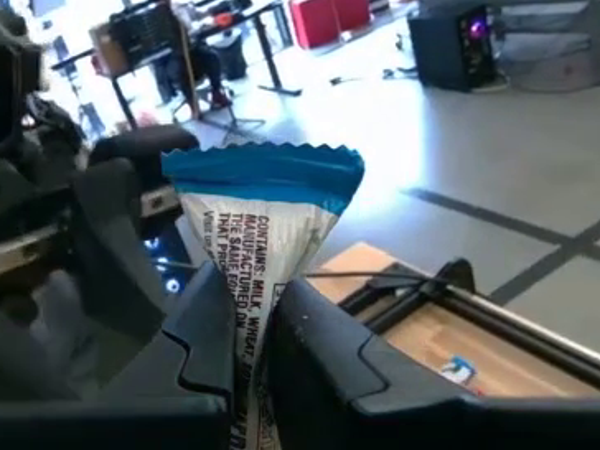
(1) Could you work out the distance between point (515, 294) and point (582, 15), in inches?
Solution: Roughly 84 inches in a straight line.
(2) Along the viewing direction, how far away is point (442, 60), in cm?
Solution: I'd estimate 376 centimetres.
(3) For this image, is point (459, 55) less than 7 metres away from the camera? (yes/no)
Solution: yes
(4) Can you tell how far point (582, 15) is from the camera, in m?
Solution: Around 3.28 metres.
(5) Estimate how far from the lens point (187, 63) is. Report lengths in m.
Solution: Maybe 4.37 metres.
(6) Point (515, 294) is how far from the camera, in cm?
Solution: Approximately 197 centimetres.
